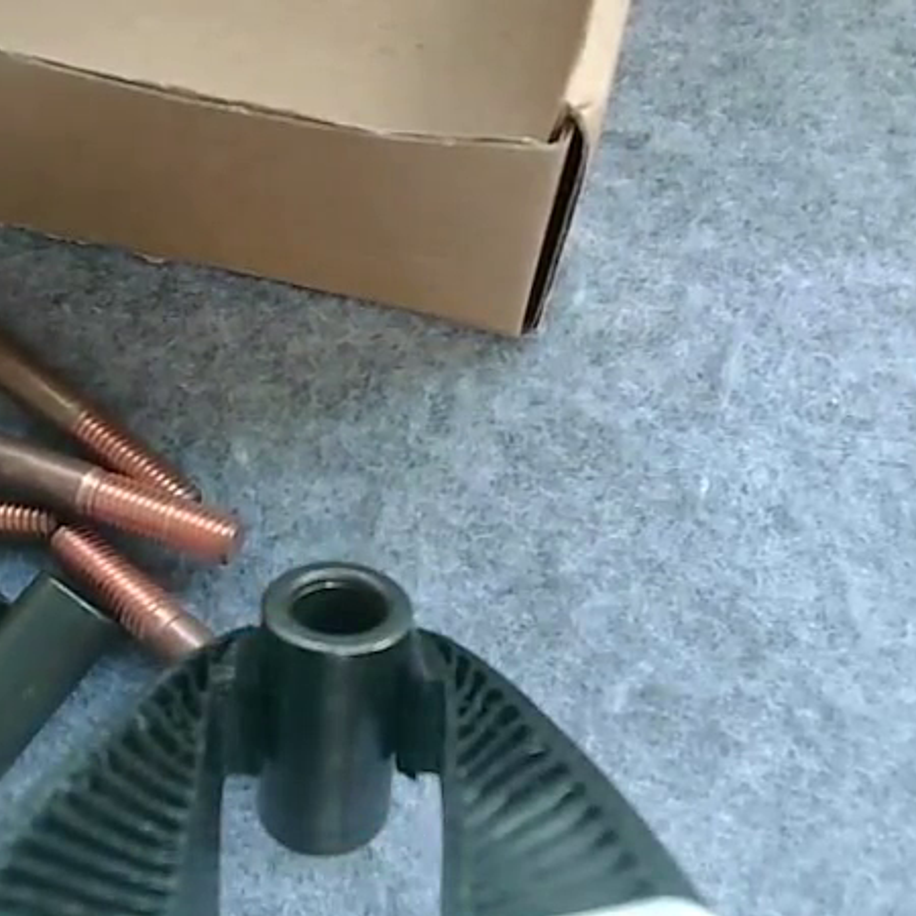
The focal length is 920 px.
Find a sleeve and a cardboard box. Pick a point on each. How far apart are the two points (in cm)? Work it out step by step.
Sleeve: pixel (324, 782), depth ~ 11.9 cm
Cardboard box: pixel (182, 153), depth ~ 14.2 cm
Offset across the image ~ 9.2 cm
Depth offset = 14.2 - 11.9 = 2.3 cm
Total distance = sqrt(offset across the image**2 + depth offset**2) = sqrt(9.2**2 + 2.3**2) = 9.5 cm
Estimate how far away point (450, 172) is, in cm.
13.6
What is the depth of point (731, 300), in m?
0.19
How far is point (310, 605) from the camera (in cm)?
12.3
